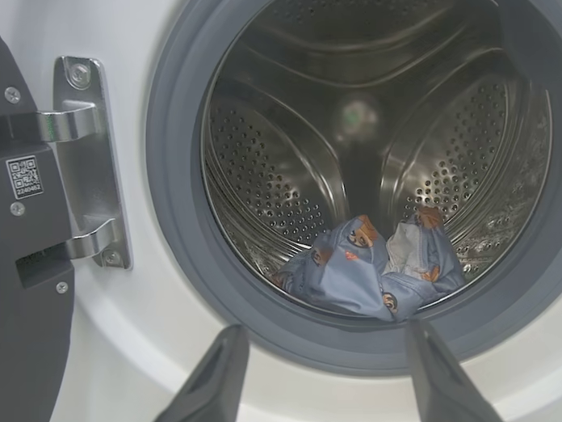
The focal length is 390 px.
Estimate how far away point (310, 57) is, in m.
0.48
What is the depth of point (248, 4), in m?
0.20
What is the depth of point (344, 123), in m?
0.53
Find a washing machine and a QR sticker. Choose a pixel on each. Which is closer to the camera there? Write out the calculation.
Washing machine: pixel (124, 130), depth ≈ 23.5 cm
QR sticker: pixel (24, 175), depth ≈ 19.3 cm
Depths: 19.3 < 23.5
Answer: QR sticker
